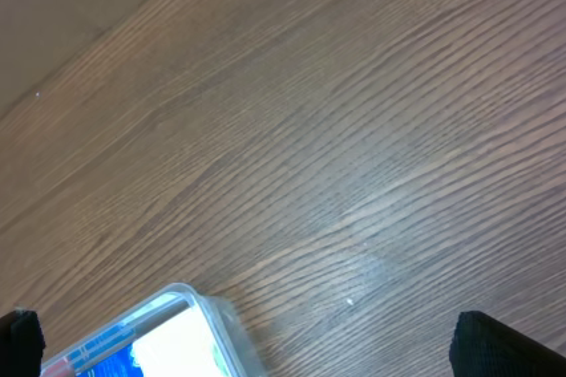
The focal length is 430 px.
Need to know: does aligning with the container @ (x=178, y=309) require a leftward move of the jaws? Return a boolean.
True

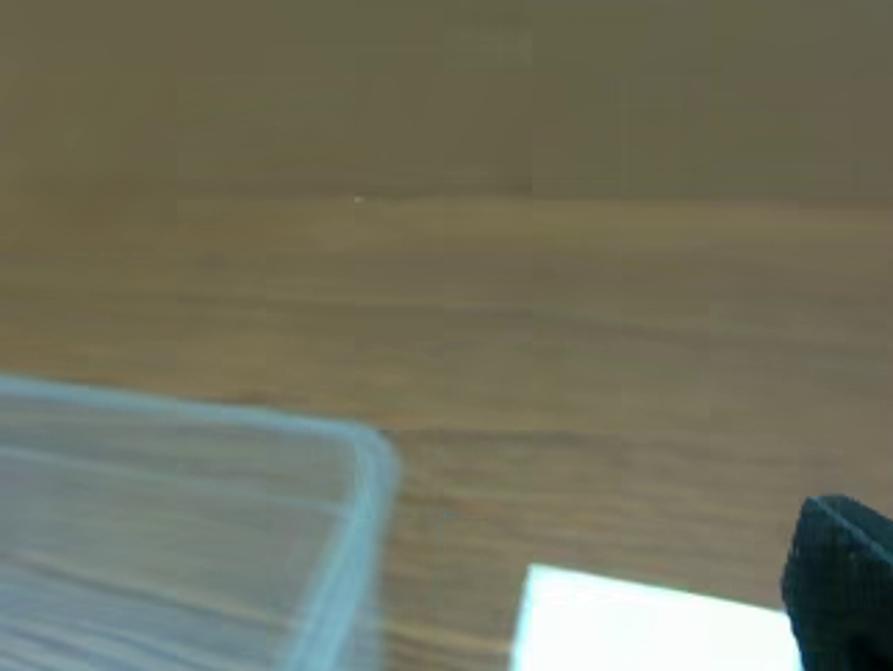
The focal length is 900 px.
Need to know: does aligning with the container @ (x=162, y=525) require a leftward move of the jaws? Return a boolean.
True

